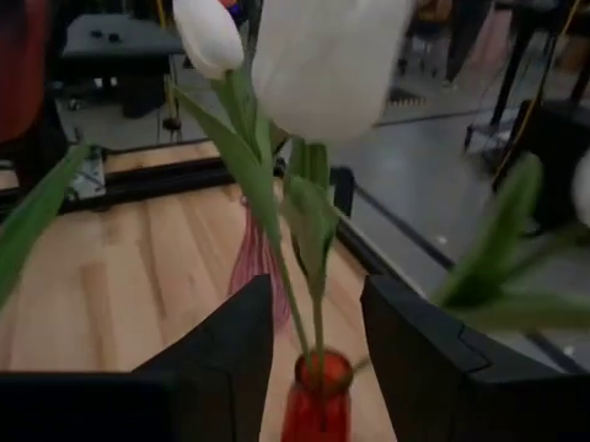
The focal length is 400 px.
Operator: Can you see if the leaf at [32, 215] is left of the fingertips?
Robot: yep
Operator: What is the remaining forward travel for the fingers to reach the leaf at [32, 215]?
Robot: about 0.030 m
